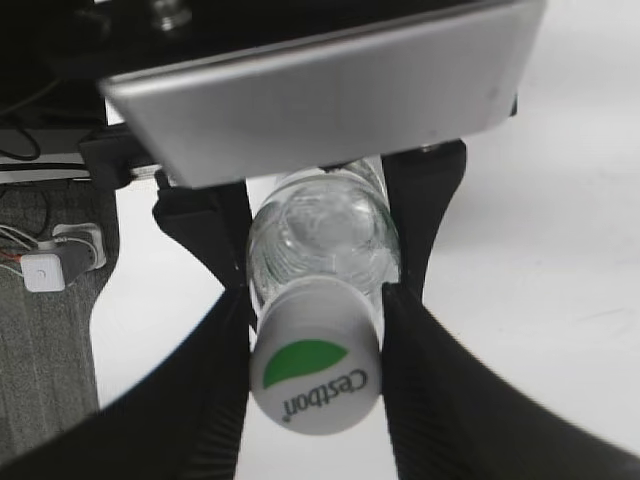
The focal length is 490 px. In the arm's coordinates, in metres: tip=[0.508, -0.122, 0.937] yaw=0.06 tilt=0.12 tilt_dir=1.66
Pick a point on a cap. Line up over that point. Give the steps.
Cap: pixel (314, 380)
Where the gripper would land: (317, 324)
Gap right in the image ≈ -0.001 m
Gap up in the image ≈ -0.004 m
Image right, in the arm's axes = (cos(yaw), sin(yaw)) = (cos(0.06), sin(0.06)) = (0.998, 0.060)
Image up, in the arm's axes = (-sin(yaw), cos(yaw)) = (-0.060, 0.998)
Move = gap right × image right + gap up × image up = -0.001 × (0.998, 0.060) + (-0.004) × (-0.060, 0.998) = (-0.001, -0.004) m
Goal = tip + move = (0.508, -0.122) + (-0.001, -0.004) = (0.507, -0.126) m
Distance to move = √((-0.001)² + (-0.004)²) = 0.004 m
Lined up before moving (within 0.02 m)? 0.004 < 0.02, so yes
